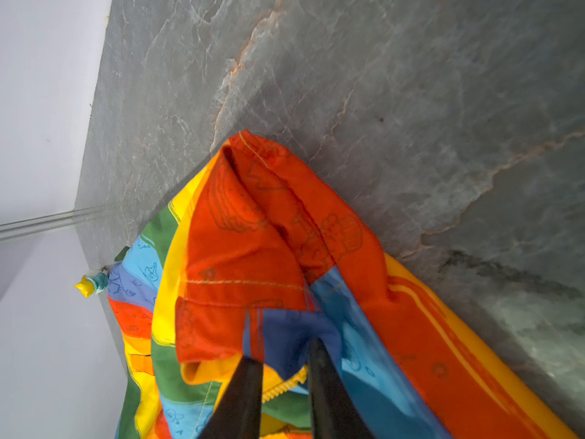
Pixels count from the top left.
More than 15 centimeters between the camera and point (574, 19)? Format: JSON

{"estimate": false}

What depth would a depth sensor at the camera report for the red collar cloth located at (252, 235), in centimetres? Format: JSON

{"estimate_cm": 10.4}

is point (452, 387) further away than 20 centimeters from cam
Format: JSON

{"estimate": false}

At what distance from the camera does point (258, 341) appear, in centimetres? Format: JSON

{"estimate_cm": 8.5}

